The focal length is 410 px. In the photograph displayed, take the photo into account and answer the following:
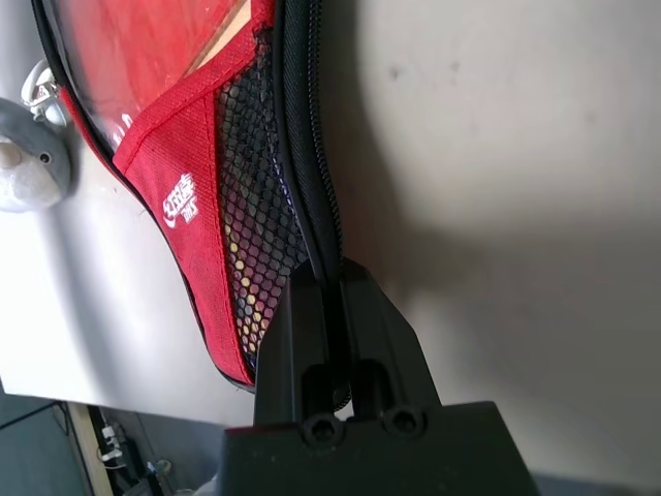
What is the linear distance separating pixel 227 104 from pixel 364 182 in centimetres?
5.7

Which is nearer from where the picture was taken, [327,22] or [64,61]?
[327,22]

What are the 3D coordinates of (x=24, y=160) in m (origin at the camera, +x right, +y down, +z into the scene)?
(-0.194, -0.056, 0.261)

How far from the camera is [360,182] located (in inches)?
6.23

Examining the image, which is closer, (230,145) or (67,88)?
(230,145)

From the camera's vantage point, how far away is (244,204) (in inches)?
5.85

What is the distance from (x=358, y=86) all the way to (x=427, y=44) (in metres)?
0.029

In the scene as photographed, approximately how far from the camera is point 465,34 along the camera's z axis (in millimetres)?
124

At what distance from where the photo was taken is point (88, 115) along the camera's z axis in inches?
10.20

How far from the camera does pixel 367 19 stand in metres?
0.143

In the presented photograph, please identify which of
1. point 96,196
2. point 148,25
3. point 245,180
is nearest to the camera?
point 245,180

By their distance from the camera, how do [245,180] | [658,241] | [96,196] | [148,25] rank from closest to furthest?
[658,241] < [245,180] < [148,25] < [96,196]

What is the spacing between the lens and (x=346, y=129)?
0.519 feet

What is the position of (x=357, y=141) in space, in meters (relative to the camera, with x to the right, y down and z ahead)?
(0.013, -0.041, 0.156)

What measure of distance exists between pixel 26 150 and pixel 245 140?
0.204 meters

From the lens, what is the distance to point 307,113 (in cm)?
12.1

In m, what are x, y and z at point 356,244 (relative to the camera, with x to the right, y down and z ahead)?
(0.013, -0.001, 0.165)

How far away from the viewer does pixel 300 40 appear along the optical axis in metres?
0.118

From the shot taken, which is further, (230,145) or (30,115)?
(30,115)

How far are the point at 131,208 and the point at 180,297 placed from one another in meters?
0.070

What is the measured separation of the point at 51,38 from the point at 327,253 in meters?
0.257

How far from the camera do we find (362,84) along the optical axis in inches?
5.91

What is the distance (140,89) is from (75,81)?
71mm
